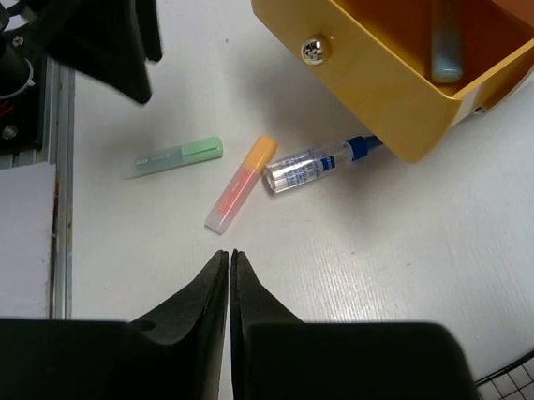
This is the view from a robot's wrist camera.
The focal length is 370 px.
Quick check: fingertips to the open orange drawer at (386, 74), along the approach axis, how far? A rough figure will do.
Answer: Estimated 0.15 meters.
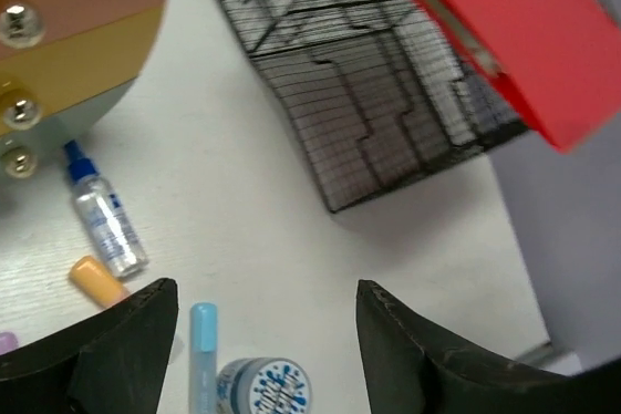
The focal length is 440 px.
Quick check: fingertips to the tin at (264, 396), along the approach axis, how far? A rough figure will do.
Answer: Estimated 0.05 meters.
